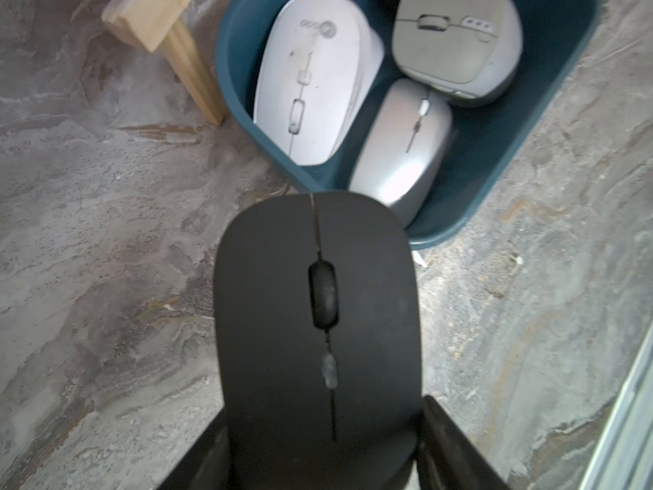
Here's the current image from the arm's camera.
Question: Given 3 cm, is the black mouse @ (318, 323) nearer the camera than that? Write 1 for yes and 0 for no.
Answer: 0

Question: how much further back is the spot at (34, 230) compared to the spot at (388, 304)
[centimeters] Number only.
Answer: 10.2

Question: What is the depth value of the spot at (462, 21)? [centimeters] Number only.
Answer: 17.3

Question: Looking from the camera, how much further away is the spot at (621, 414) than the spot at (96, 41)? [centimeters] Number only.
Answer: 4.7

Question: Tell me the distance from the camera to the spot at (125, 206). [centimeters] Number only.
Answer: 18.2

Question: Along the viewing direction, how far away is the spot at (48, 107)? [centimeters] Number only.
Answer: 17.9

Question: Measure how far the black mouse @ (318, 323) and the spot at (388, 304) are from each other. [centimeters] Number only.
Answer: 1.8

